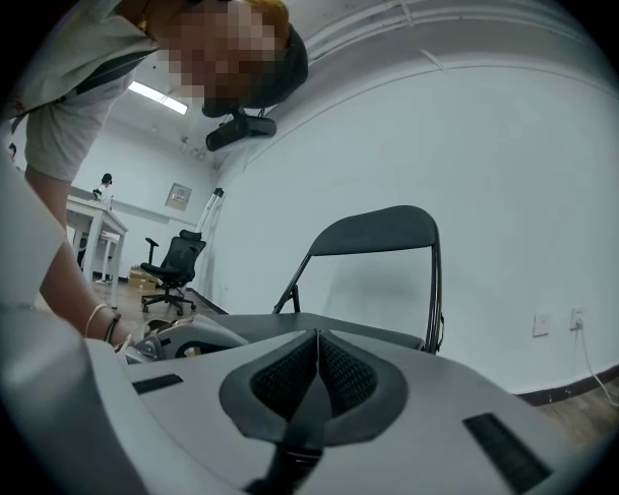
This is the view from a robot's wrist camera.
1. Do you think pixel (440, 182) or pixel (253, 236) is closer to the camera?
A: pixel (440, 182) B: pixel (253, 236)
A
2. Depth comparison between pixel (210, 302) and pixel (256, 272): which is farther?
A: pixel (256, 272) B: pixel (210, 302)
B
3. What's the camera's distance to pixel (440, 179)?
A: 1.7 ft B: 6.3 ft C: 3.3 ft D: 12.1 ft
A
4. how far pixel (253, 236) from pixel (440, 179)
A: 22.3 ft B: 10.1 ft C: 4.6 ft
C
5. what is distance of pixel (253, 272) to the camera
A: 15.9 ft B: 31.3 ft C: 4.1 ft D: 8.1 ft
C
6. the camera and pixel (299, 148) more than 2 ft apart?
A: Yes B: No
A
